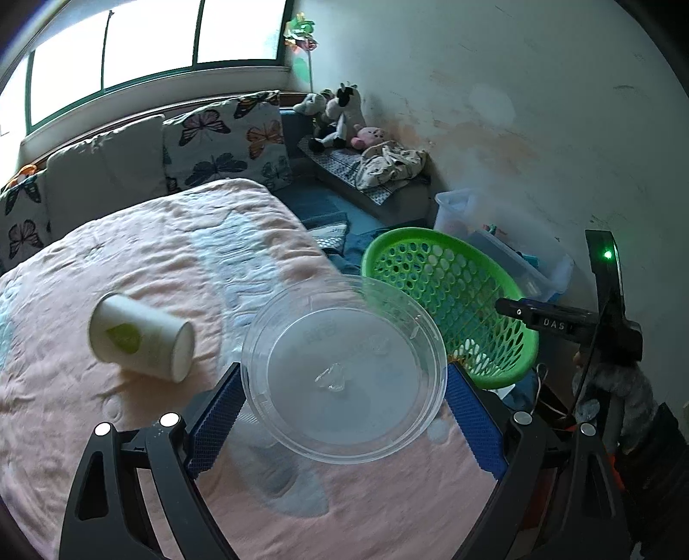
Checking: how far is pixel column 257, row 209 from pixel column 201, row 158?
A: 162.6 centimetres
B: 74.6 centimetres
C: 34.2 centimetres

B

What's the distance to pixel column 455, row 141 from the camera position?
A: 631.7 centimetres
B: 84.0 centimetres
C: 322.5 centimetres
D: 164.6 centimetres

B

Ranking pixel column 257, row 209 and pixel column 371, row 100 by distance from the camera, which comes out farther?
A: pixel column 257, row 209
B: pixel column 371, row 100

B

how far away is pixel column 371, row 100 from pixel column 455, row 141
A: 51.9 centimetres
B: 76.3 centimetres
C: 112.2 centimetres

A

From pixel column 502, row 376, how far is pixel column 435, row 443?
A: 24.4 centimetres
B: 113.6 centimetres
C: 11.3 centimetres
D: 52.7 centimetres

C

